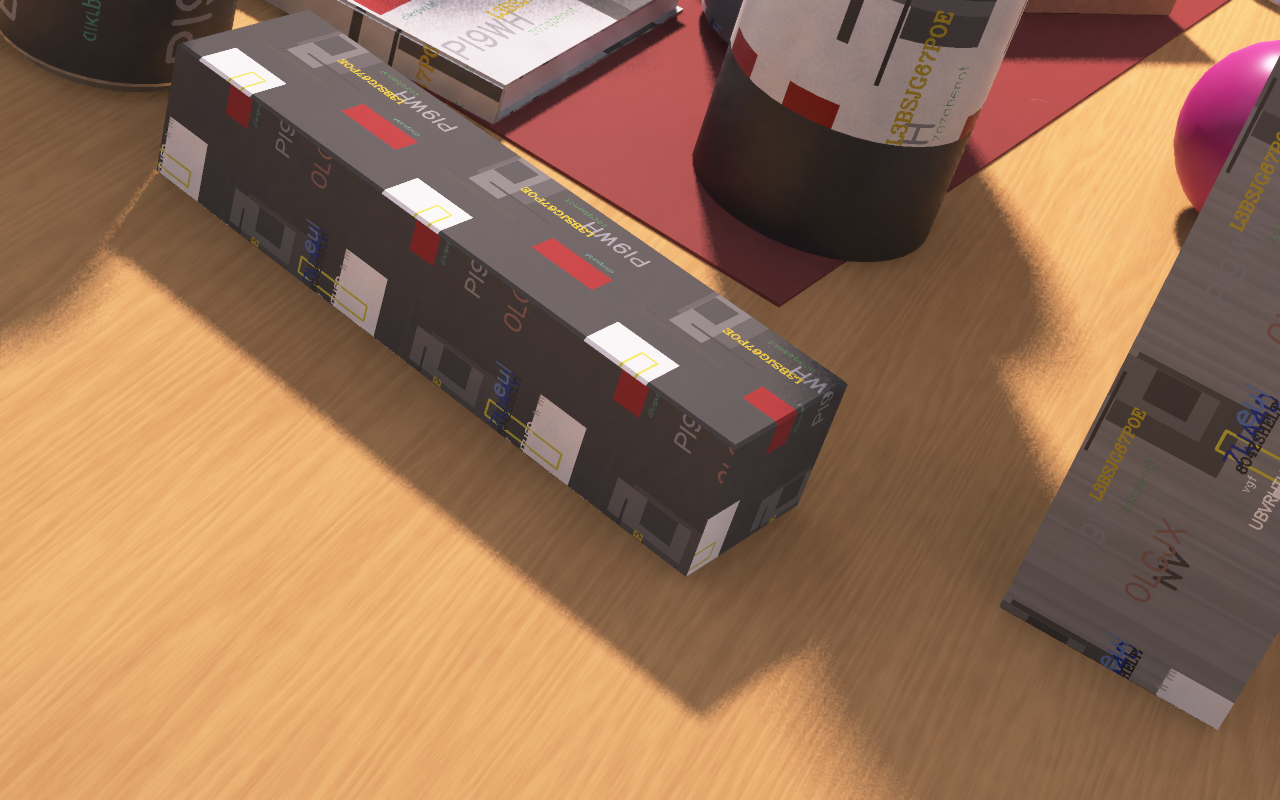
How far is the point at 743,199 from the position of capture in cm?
61.4

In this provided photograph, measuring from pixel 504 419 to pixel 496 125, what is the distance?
146 millimetres

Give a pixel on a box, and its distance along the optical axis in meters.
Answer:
(499, 285), 0.492 meters

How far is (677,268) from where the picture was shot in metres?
0.514

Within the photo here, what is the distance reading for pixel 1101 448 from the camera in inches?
18.78

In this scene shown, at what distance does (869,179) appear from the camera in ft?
1.967

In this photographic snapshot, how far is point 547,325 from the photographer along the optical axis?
19.14 inches

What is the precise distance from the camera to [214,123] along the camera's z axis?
1.758 ft

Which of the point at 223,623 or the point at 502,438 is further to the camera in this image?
the point at 502,438

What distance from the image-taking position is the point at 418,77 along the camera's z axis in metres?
0.629

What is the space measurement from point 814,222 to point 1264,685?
0.602 feet

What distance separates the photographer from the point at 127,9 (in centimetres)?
56.4

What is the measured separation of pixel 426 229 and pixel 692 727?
13.6 cm

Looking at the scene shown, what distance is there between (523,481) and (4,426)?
0.117 m

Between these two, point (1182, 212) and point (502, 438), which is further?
point (1182, 212)

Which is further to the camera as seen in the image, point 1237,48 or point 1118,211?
point 1237,48

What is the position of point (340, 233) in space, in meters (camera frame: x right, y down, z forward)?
(-0.073, -0.041, 0.520)

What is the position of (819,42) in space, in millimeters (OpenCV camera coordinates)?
(49, -98, 580)
